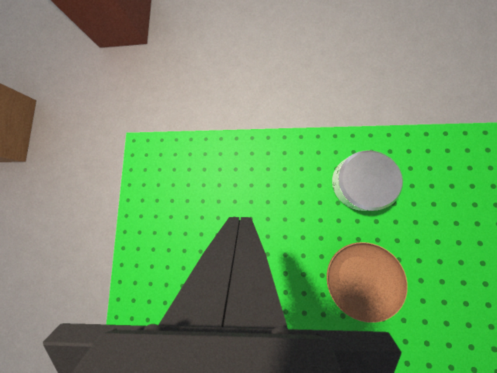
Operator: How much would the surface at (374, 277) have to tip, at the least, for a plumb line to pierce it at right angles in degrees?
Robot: 3 degrees.
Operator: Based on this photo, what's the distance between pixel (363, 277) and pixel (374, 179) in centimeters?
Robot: 14.3 centimeters.
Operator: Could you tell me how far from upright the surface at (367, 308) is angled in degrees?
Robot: 54 degrees.
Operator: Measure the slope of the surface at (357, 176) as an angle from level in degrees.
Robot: 0 degrees.
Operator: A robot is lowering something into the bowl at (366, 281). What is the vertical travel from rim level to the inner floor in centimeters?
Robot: 2.3 centimeters.
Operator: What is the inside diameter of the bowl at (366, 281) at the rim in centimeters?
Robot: 9.9 centimeters.
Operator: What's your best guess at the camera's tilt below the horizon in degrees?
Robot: 81 degrees.
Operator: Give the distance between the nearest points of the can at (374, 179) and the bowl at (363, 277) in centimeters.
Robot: 4.4 centimeters.
